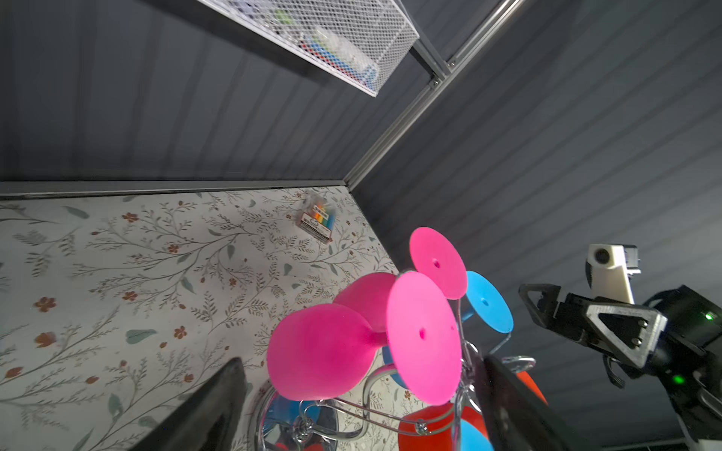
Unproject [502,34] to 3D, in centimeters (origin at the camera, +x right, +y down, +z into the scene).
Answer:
(37.0, -46.8, 66.1)

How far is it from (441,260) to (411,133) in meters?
0.65

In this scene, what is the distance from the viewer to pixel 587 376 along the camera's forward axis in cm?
65.8

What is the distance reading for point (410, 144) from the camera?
0.84m

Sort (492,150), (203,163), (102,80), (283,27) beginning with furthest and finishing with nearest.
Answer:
(492,150) > (203,163) > (102,80) > (283,27)

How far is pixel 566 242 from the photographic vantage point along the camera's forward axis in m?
0.64

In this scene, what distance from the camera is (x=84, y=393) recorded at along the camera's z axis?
282 millimetres

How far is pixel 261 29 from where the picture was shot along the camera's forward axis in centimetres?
25.0

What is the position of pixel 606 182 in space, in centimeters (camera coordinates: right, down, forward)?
(57.0, -9.4, 58.7)

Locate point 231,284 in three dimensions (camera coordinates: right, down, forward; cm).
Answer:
(-23.5, 9.9, 45.6)

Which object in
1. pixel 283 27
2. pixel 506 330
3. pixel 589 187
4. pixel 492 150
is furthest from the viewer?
pixel 492 150

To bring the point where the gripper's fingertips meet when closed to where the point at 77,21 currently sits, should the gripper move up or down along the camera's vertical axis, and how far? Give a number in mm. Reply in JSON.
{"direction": "up", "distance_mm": 254}

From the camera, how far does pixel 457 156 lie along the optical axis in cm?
76.1

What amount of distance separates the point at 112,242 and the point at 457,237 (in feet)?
2.59

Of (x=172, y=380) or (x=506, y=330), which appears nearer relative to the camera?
(x=506, y=330)

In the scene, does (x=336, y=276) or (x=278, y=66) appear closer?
(x=278, y=66)

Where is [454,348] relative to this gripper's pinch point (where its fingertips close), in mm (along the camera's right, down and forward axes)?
(66, 30, 84)

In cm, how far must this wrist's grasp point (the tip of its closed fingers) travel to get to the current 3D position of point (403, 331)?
6.5

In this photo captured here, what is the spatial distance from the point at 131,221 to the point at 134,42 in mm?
243

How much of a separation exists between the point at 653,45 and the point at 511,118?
0.27m

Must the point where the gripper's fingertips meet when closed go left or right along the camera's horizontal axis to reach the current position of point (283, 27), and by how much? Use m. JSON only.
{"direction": "left", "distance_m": 0.083}

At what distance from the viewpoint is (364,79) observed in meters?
0.40

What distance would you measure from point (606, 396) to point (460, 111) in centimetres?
79.7

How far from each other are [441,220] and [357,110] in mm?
407

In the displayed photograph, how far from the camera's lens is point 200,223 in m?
0.48

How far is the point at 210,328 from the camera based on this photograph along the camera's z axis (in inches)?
15.64

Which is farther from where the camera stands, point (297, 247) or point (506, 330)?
point (297, 247)
